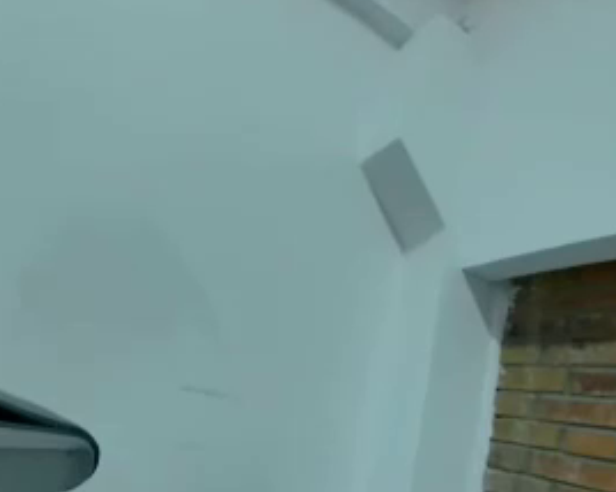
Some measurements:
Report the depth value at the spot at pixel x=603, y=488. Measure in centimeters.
34 cm
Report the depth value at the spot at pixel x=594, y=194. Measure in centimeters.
50 cm
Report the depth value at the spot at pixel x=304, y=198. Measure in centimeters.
78 cm
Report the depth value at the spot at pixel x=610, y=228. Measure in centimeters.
44 cm
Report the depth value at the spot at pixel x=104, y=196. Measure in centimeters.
61 cm
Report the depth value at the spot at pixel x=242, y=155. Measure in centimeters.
75 cm
